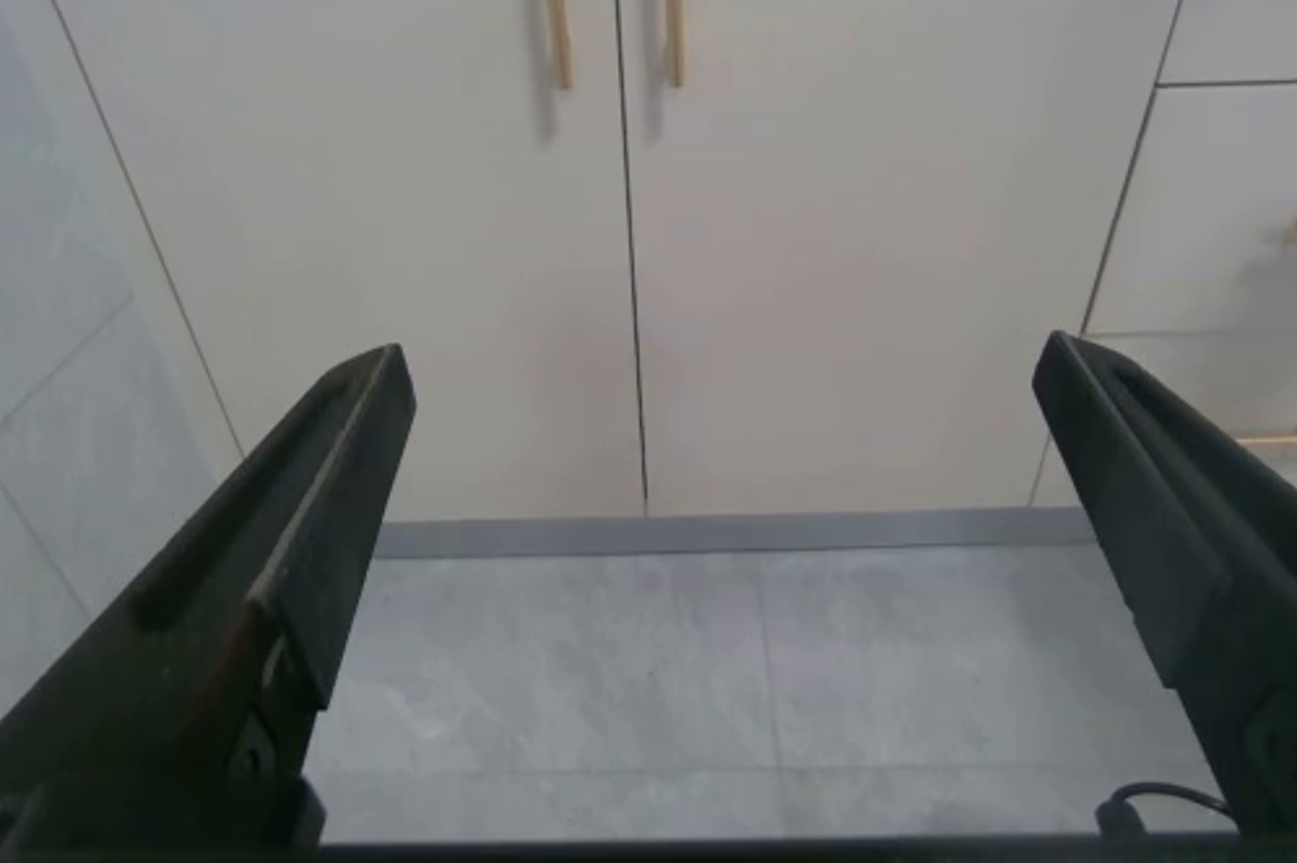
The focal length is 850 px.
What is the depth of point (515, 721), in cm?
86.4
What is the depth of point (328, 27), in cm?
61.5
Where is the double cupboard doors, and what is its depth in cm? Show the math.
Position in the image: (614, 188)
Edges: (152, 223), (1108, 223)
Size in the image = 1108 − 152 = 956 px
Real size ≈ 80.7 cm
Depth = focal length × real size ÷ size in the image = 850 × 80.7 ÷ 956 = 71.8 cm
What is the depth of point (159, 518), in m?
0.78
